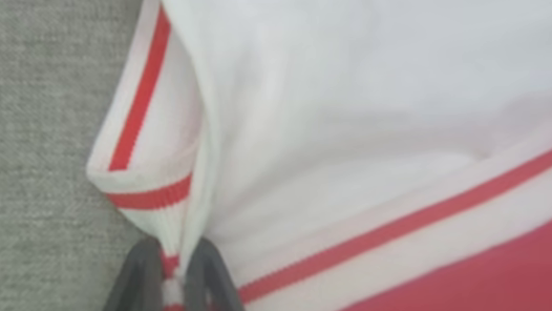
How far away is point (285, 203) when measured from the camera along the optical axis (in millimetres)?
107

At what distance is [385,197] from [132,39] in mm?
65

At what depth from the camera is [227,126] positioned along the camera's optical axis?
10.4 cm

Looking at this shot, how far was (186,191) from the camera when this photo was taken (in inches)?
3.93

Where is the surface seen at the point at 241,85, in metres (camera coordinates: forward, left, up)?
(0.108, 0.007, 0.014)

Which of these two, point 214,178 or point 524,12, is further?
point 524,12

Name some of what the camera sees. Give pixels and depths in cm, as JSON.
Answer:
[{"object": "garment", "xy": [467, 67], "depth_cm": 12.6}]

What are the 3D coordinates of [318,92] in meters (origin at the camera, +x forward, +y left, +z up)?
(0.110, -0.008, 0.013)

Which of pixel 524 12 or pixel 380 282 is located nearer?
pixel 380 282

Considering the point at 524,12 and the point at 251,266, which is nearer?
the point at 251,266

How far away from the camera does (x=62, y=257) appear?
9.2 centimetres

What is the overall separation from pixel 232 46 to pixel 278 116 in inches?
0.71

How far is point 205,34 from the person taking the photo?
10.9cm

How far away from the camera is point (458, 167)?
120mm

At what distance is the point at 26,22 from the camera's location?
0.11 m

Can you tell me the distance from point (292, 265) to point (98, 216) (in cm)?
4.0

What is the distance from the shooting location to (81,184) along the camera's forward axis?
9.9cm
